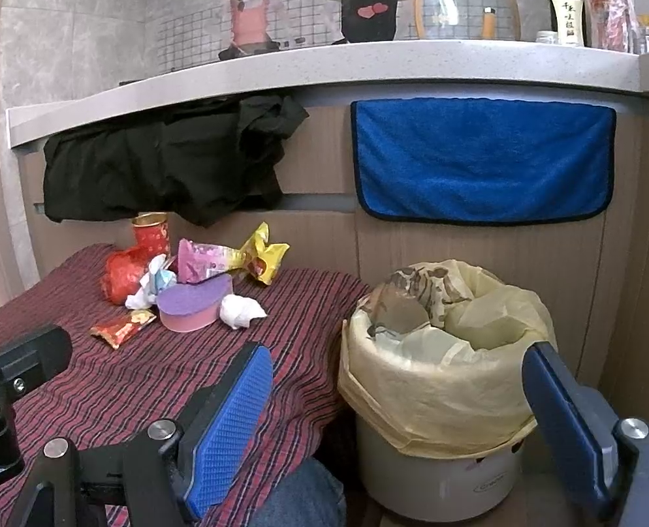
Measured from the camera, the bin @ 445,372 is thirty-five centimetres away.
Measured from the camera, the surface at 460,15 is eighty-three centimetres away.
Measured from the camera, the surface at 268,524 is twenty-nine centimetres away.
